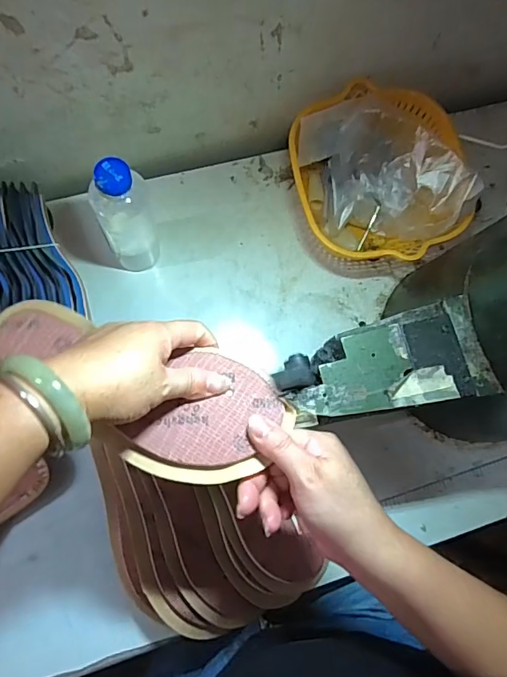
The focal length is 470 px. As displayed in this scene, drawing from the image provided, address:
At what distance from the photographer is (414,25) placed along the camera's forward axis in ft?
1.694

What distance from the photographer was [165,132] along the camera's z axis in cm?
55.7

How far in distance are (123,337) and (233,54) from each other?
1.081 feet

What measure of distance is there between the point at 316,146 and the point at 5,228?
0.355 m

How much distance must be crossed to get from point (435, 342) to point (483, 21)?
1.331 ft

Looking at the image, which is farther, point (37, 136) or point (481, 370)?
point (37, 136)

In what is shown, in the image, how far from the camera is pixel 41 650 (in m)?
0.481

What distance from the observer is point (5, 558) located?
493 millimetres

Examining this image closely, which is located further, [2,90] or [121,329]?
[2,90]

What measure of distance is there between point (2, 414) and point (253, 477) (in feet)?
0.589

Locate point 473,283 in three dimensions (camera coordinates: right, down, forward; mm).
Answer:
(186, -46, 399)

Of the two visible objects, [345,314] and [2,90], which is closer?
[2,90]

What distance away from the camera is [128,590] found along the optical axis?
1.548 feet

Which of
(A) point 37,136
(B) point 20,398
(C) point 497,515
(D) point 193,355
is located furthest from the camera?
(C) point 497,515

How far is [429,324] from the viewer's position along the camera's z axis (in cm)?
39.8

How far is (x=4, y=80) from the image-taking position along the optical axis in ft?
1.378

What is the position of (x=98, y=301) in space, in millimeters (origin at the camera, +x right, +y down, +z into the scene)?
(-178, -43, 542)

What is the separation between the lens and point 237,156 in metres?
0.622

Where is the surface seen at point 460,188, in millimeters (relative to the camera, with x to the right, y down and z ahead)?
(238, -173, 544)

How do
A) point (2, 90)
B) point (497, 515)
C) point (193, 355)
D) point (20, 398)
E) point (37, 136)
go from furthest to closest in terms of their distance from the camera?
1. point (497, 515)
2. point (37, 136)
3. point (2, 90)
4. point (193, 355)
5. point (20, 398)

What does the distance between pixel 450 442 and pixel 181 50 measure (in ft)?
1.691

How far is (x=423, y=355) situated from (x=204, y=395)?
18.4cm

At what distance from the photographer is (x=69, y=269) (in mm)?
490
